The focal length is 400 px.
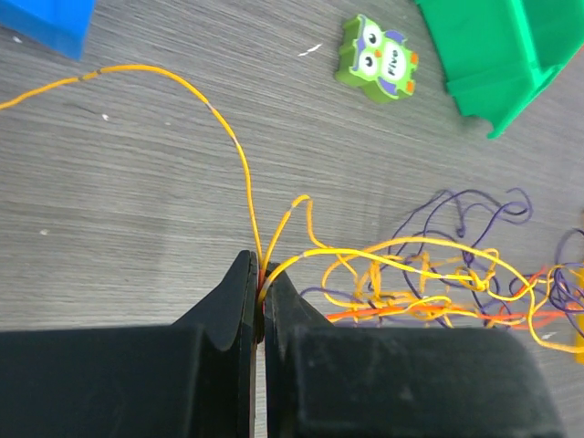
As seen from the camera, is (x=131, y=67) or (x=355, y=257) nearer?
(x=131, y=67)

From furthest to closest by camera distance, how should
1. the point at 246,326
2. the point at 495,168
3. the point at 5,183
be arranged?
the point at 495,168 > the point at 5,183 > the point at 246,326

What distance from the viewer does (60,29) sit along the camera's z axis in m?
0.164

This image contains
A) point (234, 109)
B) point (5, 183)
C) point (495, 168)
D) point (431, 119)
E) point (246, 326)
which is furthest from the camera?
point (495, 168)

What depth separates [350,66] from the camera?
29.9cm

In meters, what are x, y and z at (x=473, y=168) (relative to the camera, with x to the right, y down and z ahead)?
(0.182, -0.051, 0.408)

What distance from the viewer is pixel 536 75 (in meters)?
0.321

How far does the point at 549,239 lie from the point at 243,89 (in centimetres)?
42.8

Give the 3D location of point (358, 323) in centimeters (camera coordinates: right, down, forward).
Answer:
(5.4, 8.6, 32.7)

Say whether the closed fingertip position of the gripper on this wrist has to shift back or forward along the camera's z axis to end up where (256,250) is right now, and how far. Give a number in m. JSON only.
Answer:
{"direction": "forward", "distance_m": 0.124}

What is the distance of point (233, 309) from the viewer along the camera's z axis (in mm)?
91

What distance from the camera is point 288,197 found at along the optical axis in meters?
0.289

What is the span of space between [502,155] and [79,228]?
417 millimetres

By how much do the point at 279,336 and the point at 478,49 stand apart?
0.354 m

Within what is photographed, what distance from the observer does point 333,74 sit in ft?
1.019

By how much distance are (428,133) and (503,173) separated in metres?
0.125

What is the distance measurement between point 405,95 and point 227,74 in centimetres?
15.4

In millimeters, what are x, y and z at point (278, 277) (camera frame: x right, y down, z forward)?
(-4, 18, 118)

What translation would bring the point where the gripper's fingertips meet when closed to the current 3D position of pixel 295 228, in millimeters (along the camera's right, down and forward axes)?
(14, -12, 144)

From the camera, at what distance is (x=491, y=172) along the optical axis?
426 millimetres

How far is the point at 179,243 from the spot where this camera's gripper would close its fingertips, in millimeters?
114

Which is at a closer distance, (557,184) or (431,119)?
(431,119)

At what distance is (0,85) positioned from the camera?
0.634ft

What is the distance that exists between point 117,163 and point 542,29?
16.24 inches

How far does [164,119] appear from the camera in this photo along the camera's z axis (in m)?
0.240

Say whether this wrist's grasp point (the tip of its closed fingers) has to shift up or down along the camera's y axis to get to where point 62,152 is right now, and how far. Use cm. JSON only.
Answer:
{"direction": "up", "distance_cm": 5.5}
